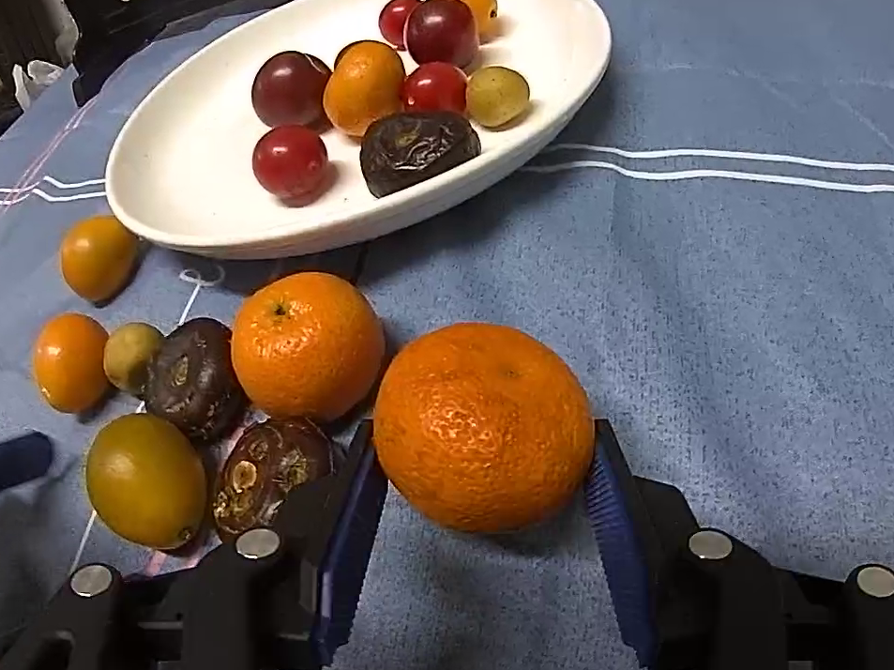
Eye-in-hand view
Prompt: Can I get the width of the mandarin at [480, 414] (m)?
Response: 0.043 m, roughly.

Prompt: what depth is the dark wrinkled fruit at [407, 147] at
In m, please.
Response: It's roughly 0.200 m from the lens.

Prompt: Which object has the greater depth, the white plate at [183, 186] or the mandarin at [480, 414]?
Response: It's the white plate.

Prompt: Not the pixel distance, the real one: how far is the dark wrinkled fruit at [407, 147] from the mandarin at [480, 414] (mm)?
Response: The distance is about 126 mm.

